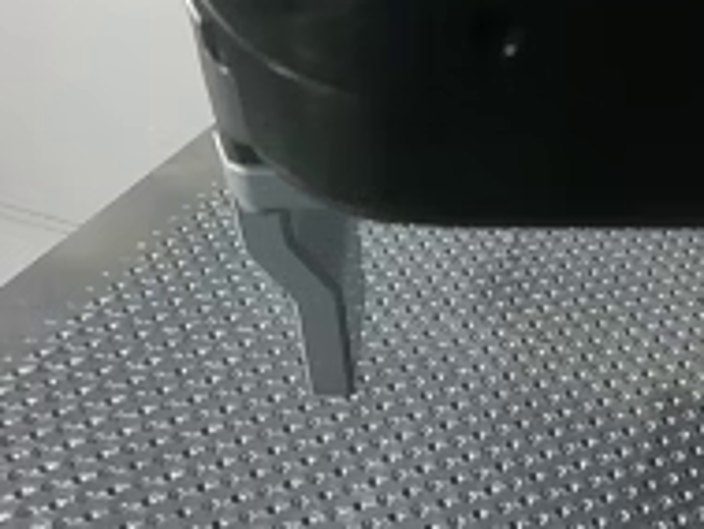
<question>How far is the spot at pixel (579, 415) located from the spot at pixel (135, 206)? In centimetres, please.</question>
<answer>36.4 cm</answer>
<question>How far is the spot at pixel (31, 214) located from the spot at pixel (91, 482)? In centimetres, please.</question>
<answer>152.9 cm</answer>
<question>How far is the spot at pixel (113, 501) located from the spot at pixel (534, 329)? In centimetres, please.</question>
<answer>28.8 cm</answer>
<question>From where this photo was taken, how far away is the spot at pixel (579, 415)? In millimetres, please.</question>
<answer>658 mm</answer>
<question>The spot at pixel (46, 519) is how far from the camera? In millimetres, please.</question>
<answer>579 mm</answer>
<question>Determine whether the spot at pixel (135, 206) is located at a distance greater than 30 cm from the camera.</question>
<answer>yes</answer>
